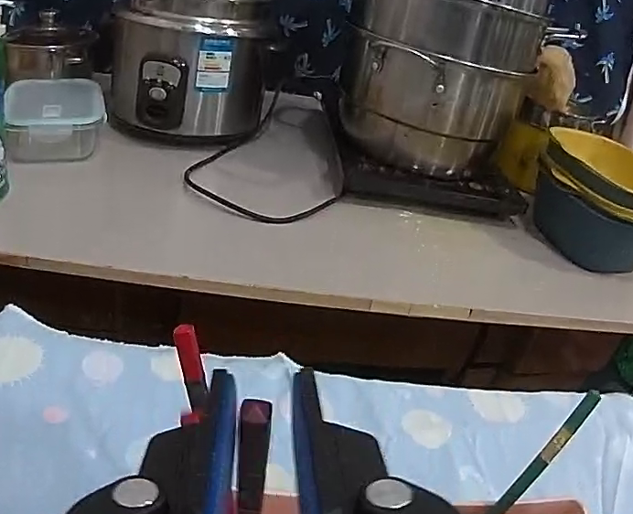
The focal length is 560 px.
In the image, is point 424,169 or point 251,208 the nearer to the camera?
point 251,208

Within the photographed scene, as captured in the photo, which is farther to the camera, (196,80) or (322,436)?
(196,80)

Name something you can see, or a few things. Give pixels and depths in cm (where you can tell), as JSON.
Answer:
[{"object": "counter", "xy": [308, 249], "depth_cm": 63.8}, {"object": "steel steamer pot", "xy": [445, 48], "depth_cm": 66.6}, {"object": "rice cooker", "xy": [194, 61], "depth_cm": 72.2}, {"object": "light blue spotted cloth", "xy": [80, 432], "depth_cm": 37.8}, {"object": "dark maroon chopstick", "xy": [253, 496]}, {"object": "red chopstick", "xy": [189, 363]}]

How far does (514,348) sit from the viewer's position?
2.704 feet

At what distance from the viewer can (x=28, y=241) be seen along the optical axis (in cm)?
53.7

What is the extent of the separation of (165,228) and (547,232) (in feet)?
1.766

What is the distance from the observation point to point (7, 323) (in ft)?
1.500

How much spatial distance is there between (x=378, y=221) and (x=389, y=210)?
44 millimetres

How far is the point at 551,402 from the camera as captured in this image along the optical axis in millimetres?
529

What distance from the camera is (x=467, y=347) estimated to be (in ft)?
2.659

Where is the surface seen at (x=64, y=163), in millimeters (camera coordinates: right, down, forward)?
(-335, -125, 691)

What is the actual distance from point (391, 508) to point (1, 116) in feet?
2.064

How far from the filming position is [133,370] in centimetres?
44.5

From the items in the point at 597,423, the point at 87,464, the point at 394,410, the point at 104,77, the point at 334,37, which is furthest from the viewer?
the point at 334,37

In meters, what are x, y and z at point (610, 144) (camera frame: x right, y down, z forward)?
(0.484, -0.178, 0.819)

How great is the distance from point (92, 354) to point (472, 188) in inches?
22.00

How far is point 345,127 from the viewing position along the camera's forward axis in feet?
2.679

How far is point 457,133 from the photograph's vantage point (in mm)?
734
